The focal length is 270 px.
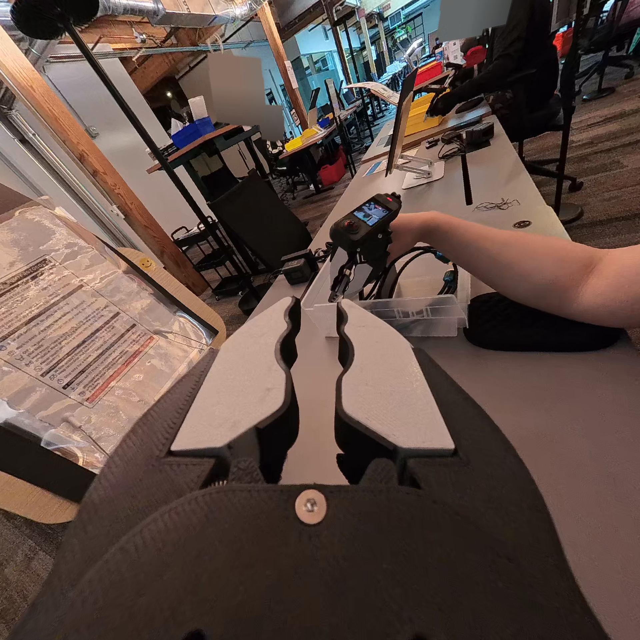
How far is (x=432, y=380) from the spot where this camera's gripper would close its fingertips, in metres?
0.077

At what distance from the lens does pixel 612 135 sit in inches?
84.41

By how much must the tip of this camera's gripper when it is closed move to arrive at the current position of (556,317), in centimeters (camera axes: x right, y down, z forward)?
(35.6, 0.6, 26.1)

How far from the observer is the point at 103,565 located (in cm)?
4.3

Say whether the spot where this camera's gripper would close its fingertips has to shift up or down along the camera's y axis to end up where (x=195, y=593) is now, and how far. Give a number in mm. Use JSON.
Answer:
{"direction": "down", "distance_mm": 50}

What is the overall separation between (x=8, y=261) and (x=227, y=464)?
468 mm

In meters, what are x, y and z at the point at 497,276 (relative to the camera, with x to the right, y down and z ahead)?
(0.271, -0.066, 0.410)

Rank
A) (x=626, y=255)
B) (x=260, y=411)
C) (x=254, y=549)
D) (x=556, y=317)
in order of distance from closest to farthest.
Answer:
(x=254, y=549) < (x=260, y=411) < (x=626, y=255) < (x=556, y=317)

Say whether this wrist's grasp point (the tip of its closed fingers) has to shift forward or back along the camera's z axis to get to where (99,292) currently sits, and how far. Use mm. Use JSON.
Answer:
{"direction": "forward", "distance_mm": 248}

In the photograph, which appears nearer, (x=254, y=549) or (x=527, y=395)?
(x=254, y=549)

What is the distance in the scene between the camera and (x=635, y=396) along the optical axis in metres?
0.306

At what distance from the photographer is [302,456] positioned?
40.8cm

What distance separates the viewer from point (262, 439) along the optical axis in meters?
0.067

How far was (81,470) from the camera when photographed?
325mm

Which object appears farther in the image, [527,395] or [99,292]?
[99,292]

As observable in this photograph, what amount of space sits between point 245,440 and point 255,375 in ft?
0.072

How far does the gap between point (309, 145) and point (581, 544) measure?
445.4 cm

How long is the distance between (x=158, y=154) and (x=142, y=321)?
1778 mm

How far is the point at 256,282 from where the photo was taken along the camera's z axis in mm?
2785

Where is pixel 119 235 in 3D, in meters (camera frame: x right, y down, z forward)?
(-3.045, -1.290, 4.084)

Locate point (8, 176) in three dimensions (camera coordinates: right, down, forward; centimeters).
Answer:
(-329.0, -151.8, 283.3)

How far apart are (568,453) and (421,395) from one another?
345 mm

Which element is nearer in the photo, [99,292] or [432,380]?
[432,380]

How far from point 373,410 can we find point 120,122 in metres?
6.277

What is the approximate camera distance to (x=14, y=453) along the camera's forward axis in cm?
29.6

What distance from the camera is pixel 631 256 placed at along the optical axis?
1.107ft

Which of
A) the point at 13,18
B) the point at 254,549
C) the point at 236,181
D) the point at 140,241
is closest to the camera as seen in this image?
the point at 254,549
